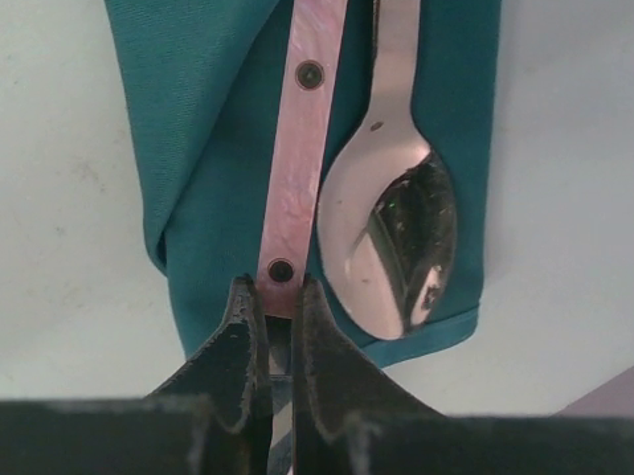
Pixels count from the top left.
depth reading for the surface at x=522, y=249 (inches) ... 8.1
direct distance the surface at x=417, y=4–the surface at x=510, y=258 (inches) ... 4.1
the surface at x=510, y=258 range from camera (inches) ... 8.1
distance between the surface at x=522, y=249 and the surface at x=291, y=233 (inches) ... 4.2
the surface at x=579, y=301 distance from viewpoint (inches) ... 8.8
